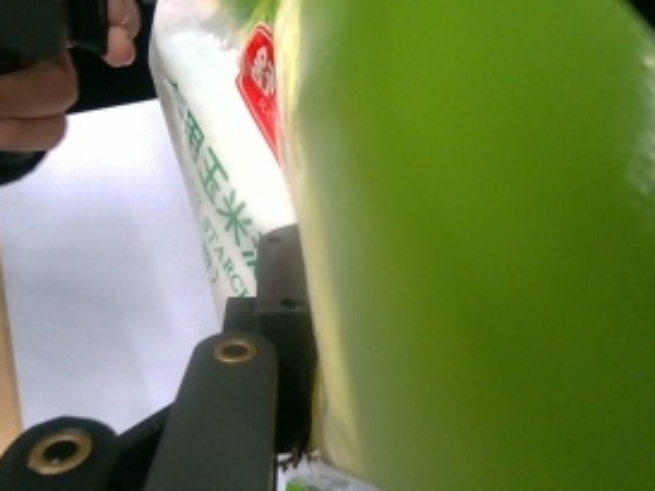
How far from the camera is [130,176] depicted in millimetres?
510

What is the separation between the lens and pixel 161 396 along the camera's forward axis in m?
0.351

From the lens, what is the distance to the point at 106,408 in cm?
33.9

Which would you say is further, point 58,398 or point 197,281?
point 197,281

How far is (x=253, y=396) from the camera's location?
6.7cm

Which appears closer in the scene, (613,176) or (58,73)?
(613,176)

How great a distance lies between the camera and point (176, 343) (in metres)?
0.382

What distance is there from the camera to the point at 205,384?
0.225 ft

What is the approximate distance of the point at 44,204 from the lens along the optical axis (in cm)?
46.6

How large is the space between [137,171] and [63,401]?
257 mm

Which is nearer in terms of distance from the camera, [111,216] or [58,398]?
[58,398]

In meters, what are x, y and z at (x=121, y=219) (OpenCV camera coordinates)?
(-0.192, -0.024, 0.465)

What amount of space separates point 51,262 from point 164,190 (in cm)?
12.9

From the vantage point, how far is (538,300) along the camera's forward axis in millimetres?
60

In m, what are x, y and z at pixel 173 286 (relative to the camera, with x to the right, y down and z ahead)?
(-0.127, 0.034, 0.420)

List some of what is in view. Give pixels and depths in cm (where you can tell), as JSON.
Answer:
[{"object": "bag", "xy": [505, 257]}, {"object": "white desk", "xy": [85, 293], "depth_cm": 40.3}]

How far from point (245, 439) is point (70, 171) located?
52.1 cm

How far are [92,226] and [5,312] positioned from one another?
0.106 m
